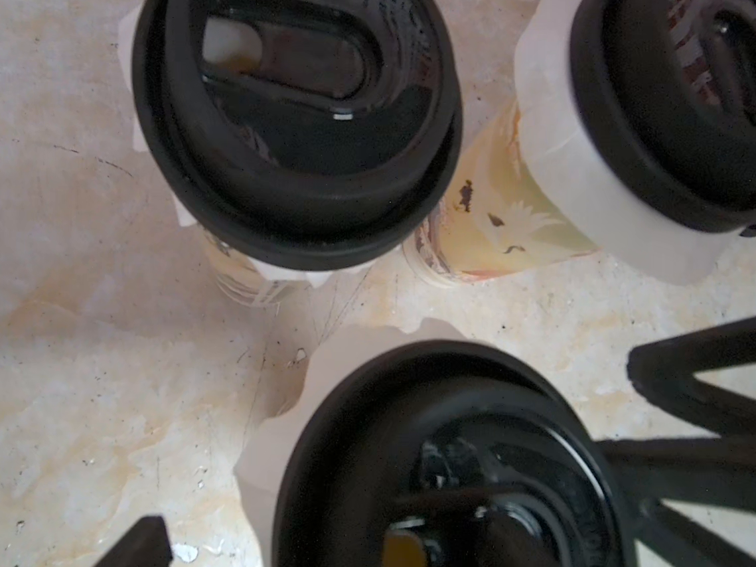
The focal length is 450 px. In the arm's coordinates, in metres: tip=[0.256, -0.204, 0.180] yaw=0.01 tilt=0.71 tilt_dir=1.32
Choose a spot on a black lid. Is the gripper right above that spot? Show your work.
Black lid: at (449, 512)
Spot straight below the gripper: (320, 538)
Gap right in the image ≈ 0.024 m
Gap up in the image ≈ 0.007 m
Image right, in the arm's axes = (cos(yaw), sin(yaw)) = (cos(0.01), sin(0.01)) = (1.000, 0.010)
Image up, in the arm's axes = (-sin(yaw), cos(yaw)) = (-0.010, 1.000)
Move = gap right · image right + gap up · image up = 0.024 · (1.000, 0.010) + 0.007 · (-0.010, 1.000) = (0.024, 0.007) m
New position = tip + move = (0.256, -0.204) + (0.024, 0.007) = (0.280, -0.197) m
Distance to move = √(0.024² + 0.007²) = 0.025 m
Lined up (within 0.02 m)? 0.025 ≥ 0.02, so no
